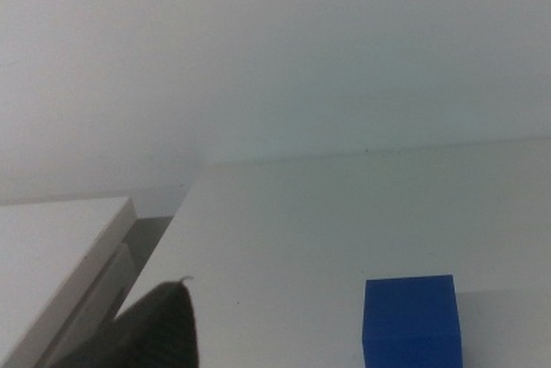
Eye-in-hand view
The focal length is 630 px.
1. what in-plane offset gets the end effector aligned with the blue cube in the wrist cam view
a. right by 18 millimeters, up by 118 millimeters b. right by 18 millimeters, down by 118 millimeters
b. right by 18 millimeters, down by 118 millimeters
2. how far do I still have to push forward to be even with the blue cube
a. 639 millimeters b. 324 millimeters c. 1260 millimeters d. 164 millimeters
d. 164 millimeters
